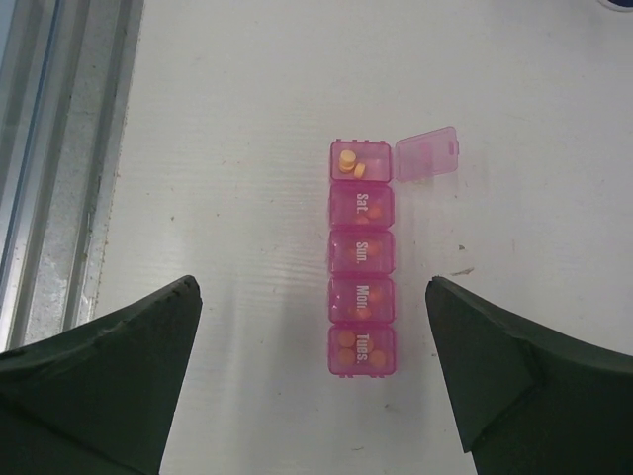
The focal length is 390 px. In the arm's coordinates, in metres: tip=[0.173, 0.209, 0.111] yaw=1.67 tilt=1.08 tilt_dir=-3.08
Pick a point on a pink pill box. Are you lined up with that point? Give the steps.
Pink pill box: at (361, 350)
Where the gripper would land, going straight down: (307, 298)
Gap right in the image ~ 0.030 m
Gap up in the image ~ -0.030 m
Image right, in the arm's axes = (cos(yaw), sin(yaw)) = (cos(1.67), sin(1.67)) = (-0.099, 0.995)
Image up, in the arm's axes = (-sin(yaw), cos(yaw)) = (-0.995, -0.099)
Move = gap right * image right + gap up * image up = 0.030 * (-0.099, 0.995) + (-0.030) * (-0.995, -0.099) = (0.027, 0.033) m
Target = tip + move = (0.173, 0.209) + (0.027, 0.033) = (0.200, 0.242) m
Distance to move = sqrt(0.027**2 + 0.033**2) = 0.043 m
Lined up (within 0.02 m)? 0.043 >= 0.02, so no
